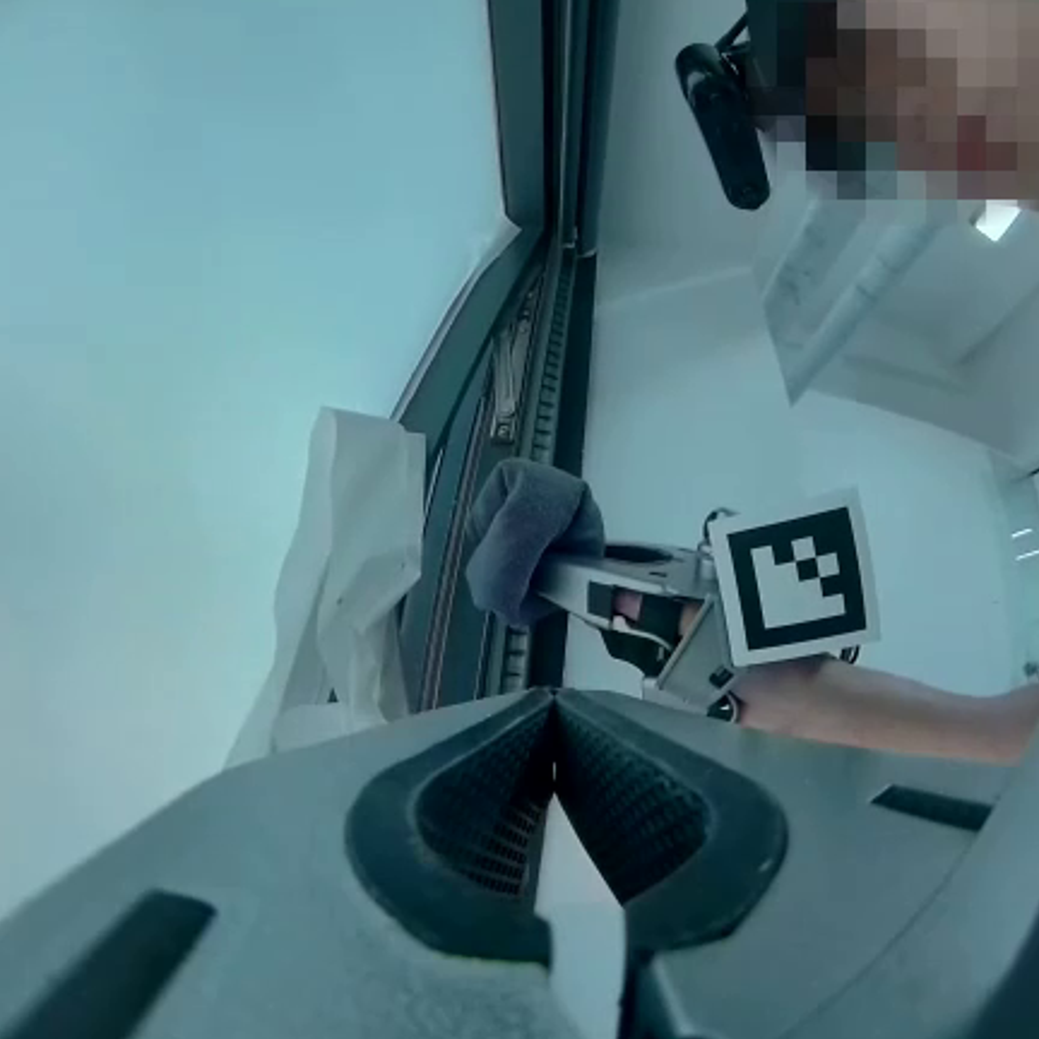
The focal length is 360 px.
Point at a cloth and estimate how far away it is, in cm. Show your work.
Pixel: (530, 511)
Endpoints: (495, 613), (566, 471)
Size in pixels = sqrt((566 - 495)**2 + (613 - 471)**2) = 159 px
Physical size ~ 9.8 cm
Depth = focal length * physical size / size in pixels = 360 * 9.8 / 159 = 22.2 cm
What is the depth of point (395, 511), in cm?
25.1
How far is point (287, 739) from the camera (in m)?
0.198
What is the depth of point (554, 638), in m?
0.295
